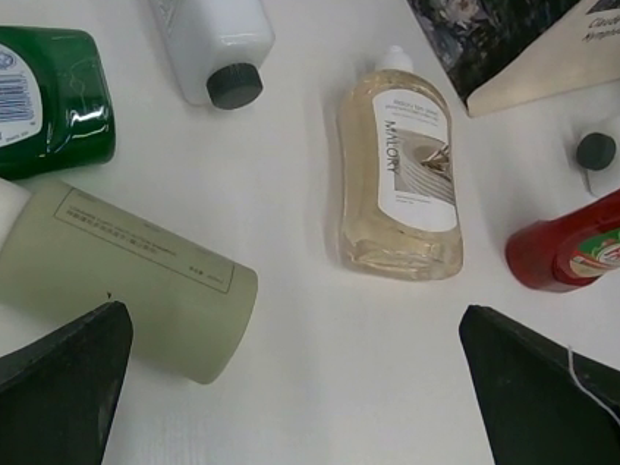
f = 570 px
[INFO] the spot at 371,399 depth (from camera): 38.2 cm
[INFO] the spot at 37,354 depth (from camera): 10.4 cm
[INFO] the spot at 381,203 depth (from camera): 39.0 cm
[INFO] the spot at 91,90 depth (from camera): 32.2 cm
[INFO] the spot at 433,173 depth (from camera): 41.6 cm
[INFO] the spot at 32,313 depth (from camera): 28.1 cm
